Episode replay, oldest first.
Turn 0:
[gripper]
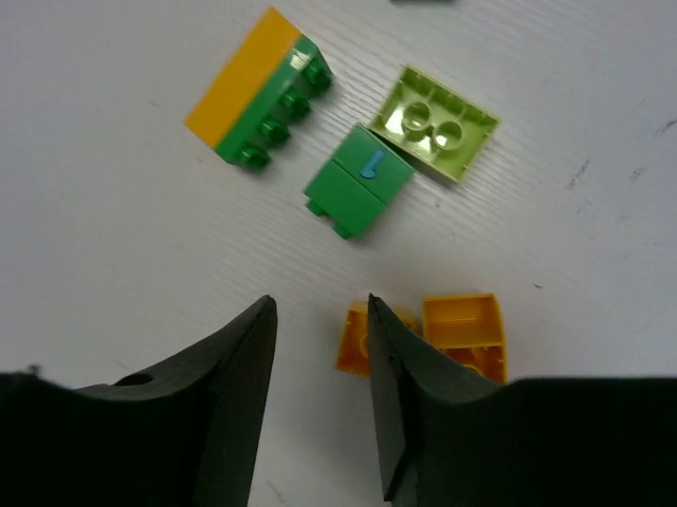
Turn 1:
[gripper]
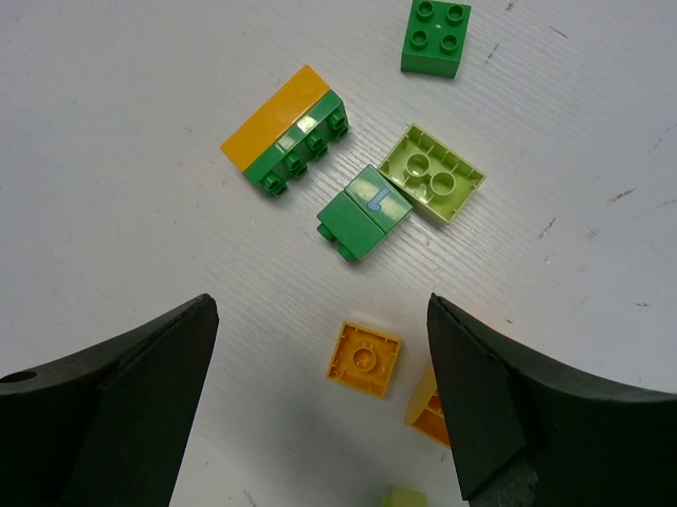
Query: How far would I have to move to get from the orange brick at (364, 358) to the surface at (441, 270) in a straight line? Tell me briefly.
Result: Approximately 6.5 centimetres.
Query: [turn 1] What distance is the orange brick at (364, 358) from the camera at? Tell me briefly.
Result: Roughly 22.3 centimetres.
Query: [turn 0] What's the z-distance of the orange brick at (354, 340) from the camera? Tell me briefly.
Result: Close to 19.8 centimetres.
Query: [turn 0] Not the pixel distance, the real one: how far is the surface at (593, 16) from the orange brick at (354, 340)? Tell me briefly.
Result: Close to 18.2 centimetres.
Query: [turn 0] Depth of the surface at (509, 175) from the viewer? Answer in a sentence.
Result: The camera is 19.6 centimetres from the surface at (509, 175).
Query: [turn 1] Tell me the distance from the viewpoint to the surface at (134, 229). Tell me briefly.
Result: Somewhere near 25.5 centimetres.
